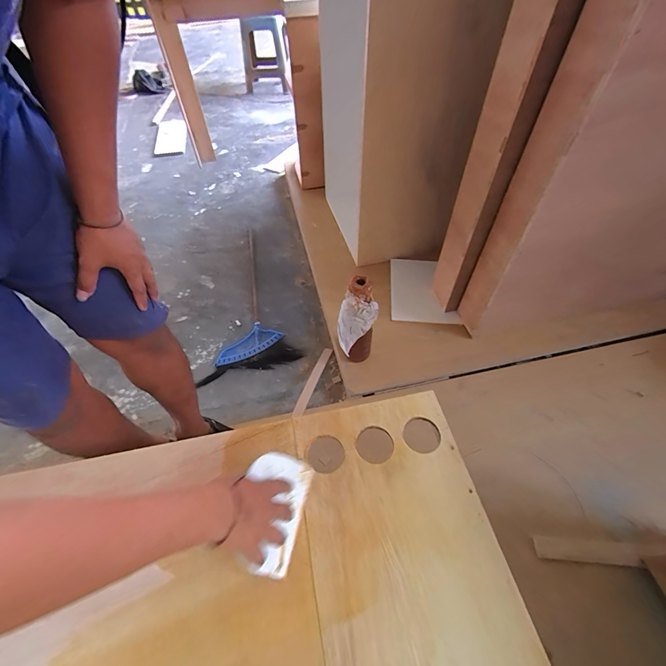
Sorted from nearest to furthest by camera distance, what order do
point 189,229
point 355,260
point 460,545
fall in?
1. point 460,545
2. point 355,260
3. point 189,229

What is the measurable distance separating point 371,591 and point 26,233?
62.8cm

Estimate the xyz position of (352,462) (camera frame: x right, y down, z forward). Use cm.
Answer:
(3.1, 21.2, 54.6)

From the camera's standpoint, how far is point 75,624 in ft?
1.429

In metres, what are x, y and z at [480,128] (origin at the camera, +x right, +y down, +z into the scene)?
(0.366, -0.509, 0.831)

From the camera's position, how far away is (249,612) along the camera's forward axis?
438 mm

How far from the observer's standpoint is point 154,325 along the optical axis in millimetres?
560

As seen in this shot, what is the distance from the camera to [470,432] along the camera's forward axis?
0.894 metres

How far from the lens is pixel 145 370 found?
0.632 m

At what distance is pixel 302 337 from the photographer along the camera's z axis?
1.189m

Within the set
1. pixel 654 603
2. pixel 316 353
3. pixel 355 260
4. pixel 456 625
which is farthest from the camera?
pixel 355 260

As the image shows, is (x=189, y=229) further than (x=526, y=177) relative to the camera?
Yes

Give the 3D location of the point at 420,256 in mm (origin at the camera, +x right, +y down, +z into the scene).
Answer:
(320, -281, 1222)

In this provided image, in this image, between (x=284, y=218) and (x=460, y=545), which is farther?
(x=284, y=218)

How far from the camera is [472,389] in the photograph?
96.5 centimetres

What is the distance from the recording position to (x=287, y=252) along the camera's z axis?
4.896 feet

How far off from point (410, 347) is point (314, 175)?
38.75 inches

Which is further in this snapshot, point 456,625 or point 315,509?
point 315,509

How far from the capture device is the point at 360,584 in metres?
0.452

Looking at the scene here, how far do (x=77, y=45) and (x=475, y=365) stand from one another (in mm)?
1026

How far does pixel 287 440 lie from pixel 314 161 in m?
1.346

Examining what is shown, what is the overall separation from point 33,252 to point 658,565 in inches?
46.45

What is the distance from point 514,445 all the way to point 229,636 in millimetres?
752
